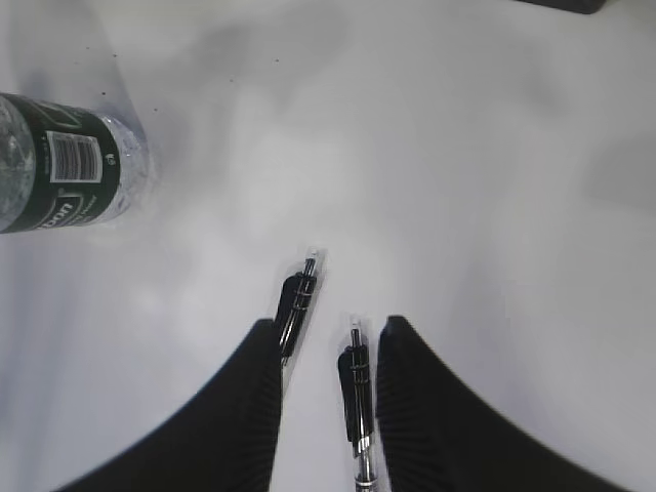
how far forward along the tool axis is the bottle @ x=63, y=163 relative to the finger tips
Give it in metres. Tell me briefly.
0.106 metres.

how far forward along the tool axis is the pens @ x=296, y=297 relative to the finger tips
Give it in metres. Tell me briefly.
0.117 metres.

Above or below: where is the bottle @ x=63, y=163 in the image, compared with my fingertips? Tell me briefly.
The bottle @ x=63, y=163 appears above the fingertips in the image.

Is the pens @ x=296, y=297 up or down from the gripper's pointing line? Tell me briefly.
Shift down.

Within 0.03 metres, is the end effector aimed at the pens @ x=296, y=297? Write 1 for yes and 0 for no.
0

